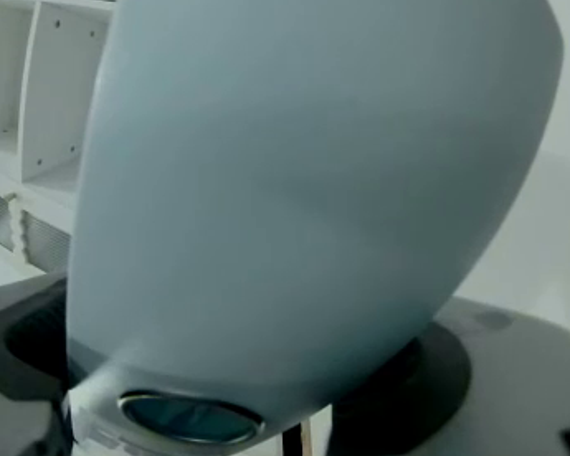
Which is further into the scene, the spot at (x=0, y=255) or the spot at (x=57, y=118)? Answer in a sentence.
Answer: Of the two, the spot at (x=0, y=255) and the spot at (x=57, y=118), the farther is the spot at (x=0, y=255).
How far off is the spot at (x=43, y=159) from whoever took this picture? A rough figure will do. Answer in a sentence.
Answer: From the viewpoint of this photo, the spot at (x=43, y=159) is 384 mm away.
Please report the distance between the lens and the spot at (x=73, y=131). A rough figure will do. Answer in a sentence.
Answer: Along the camera's viewing axis, the spot at (x=73, y=131) is 455 mm out.
